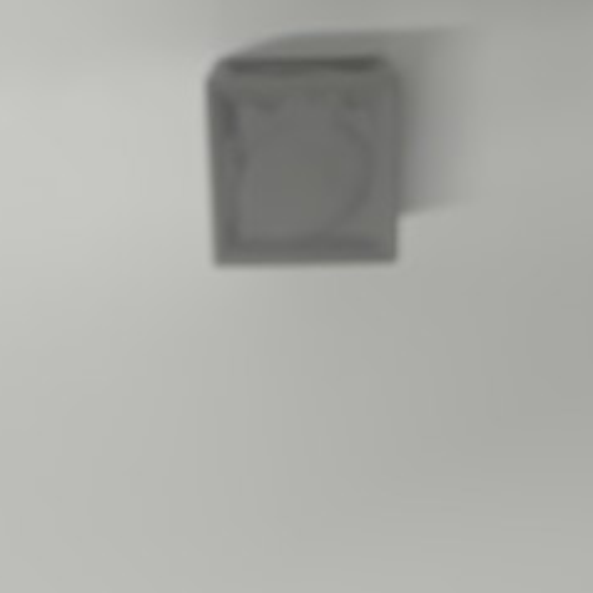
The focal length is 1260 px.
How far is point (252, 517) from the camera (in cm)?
44.7
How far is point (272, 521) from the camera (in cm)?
44.7
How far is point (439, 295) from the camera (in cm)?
42.2
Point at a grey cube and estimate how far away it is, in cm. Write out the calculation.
Location: (307, 140)
Endpoints: (213, 160), (399, 160)
Apparent size = 399 - 213 = 186 px
Actual size ≈ 5.3 cm
Depth = focal length * actual size / apparent size = 1260 * 5.3 / 186 = 35.9 cm
